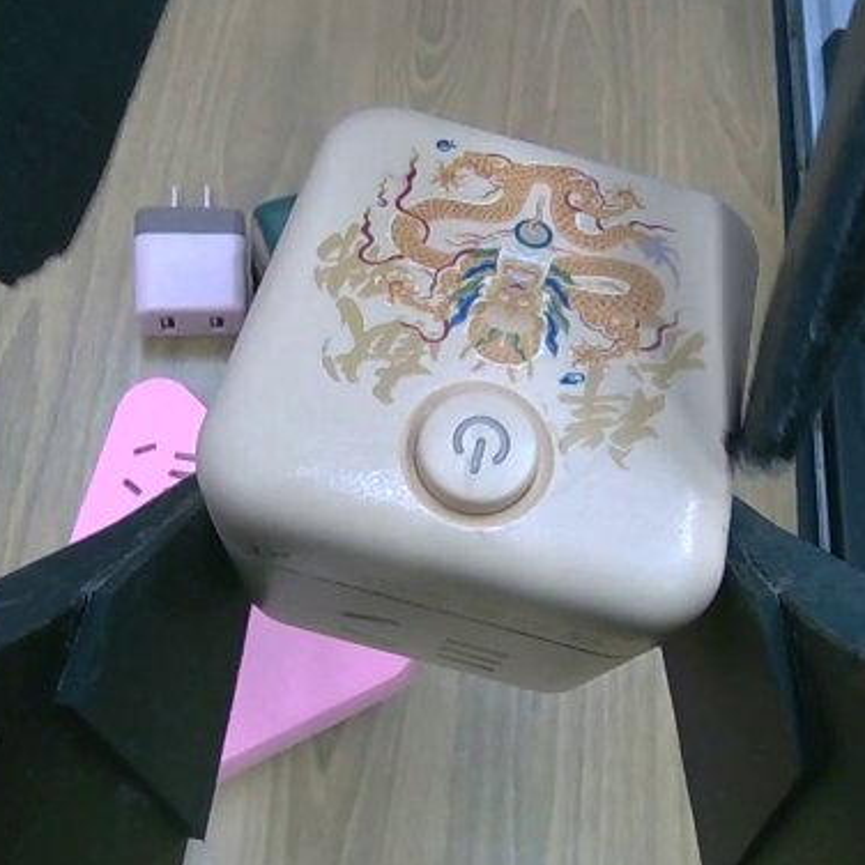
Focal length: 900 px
Which direction, right or left, gets the small pink charger over to the cream cube near (484, 337)?
right
Determine if the round power button sits right or left of the small pink charger in the picture.
right
To reach the round power button in this image, which way should the small pink charger go vertically?
down
Is the small pink charger supposed to come closer to the camera or go farther from the camera to get to the cream cube near (484, 337)?
closer
Seen from the camera, does the round power button have to move closer or farther to get over to the small pink charger?
farther
